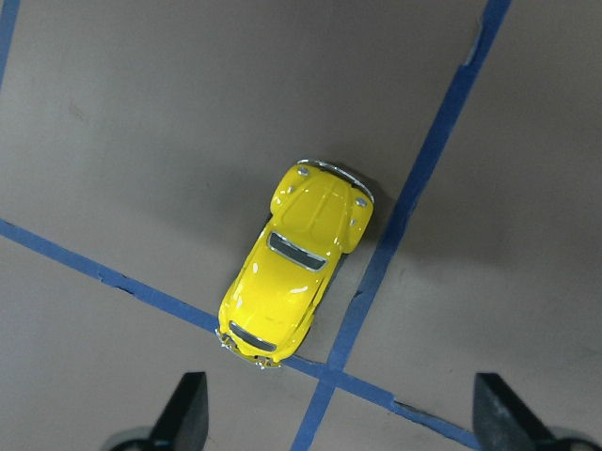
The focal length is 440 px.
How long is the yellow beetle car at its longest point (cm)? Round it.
11
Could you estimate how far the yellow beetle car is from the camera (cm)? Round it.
20
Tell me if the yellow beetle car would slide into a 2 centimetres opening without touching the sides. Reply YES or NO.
NO.
